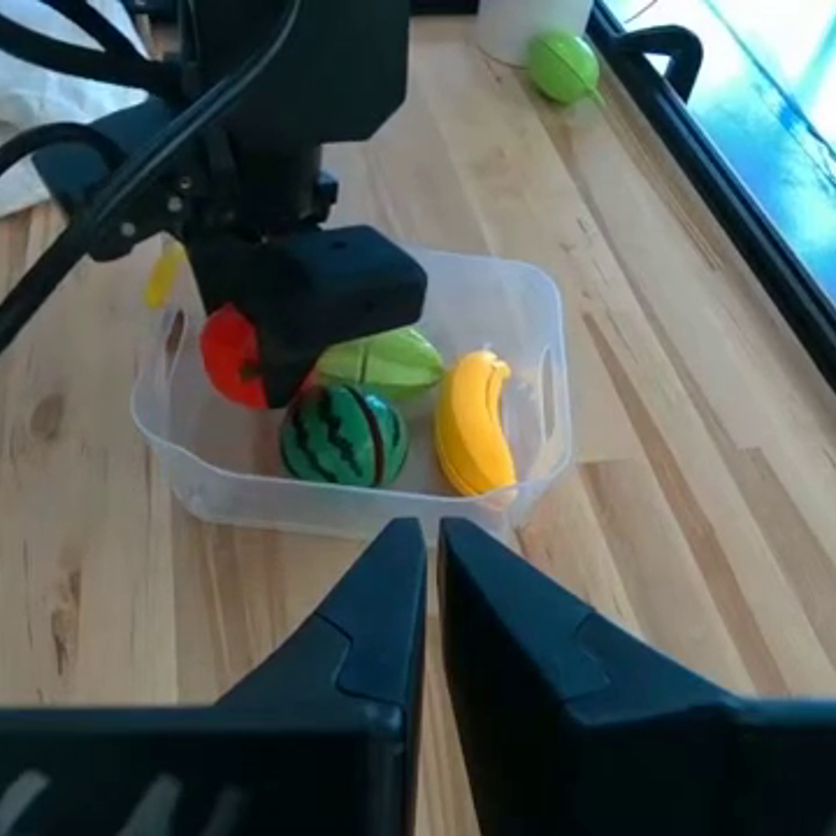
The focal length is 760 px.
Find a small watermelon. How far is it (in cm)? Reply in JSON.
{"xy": [344, 437], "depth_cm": 37.6}
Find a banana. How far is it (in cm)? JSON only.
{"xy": [474, 453], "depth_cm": 38.6}
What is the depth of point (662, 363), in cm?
48.6
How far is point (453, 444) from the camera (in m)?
0.394
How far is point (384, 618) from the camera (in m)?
0.074
